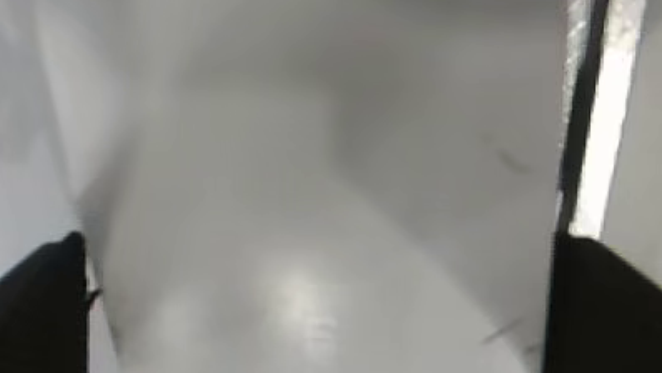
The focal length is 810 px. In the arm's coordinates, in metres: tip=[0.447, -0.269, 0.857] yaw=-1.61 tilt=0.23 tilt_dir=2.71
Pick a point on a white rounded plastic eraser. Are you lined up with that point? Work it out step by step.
White rounded plastic eraser: at (316, 170)
Where the gripper would land: (312, 292)
Error right in the picture ~ 0.001 m
Error up in the picture ~ 0.023 m
Picture right, in the arm's axes = (cos(yaw), sin(yaw)) = (cos(-1.61), sin(-1.61)) = (-0.039, -0.999)
Picture up, in the arm's axes = (-sin(yaw), cos(yaw)) = (0.999, -0.039)
Move = error right * picture right + error up * picture up = 0.001 * (-0.039, -0.999) + 0.023 * (0.999, -0.039) = (0.023, -0.002) m
Target = tip + move = (0.447, -0.269) + (0.023, -0.002) = (0.470, -0.271) m
Length of the move = sqrt(0.023**2 + (-0.002)**2) = 0.023 m
Lined up (within 0.02 m)? 0.023 >= 0.02, so no
